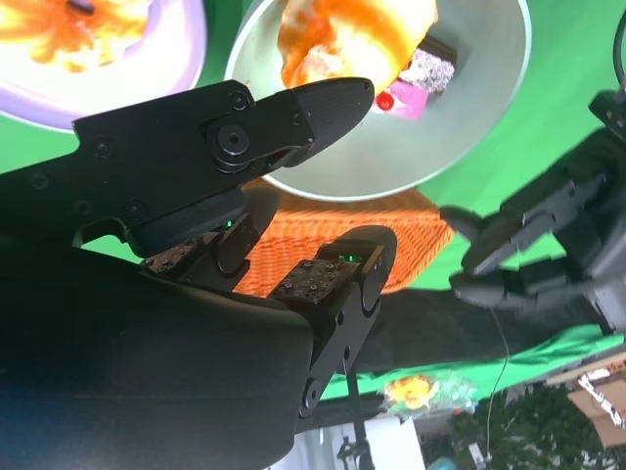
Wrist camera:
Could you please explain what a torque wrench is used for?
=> A torque wrench is used to tighten a bolt or nut to a specific amount of turning force.
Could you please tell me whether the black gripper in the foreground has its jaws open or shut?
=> Its jaws are open.
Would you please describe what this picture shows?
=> A black robot gripper reaches over a green-covered table holding a pale round container of food-like items, a purple-rimmed dish and an orange woven basket, with another black robotic device on the right.
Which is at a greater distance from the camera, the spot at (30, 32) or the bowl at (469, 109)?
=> The bowl at (469, 109)
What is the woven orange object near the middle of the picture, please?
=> It appears to be an orange wicker-style basket.
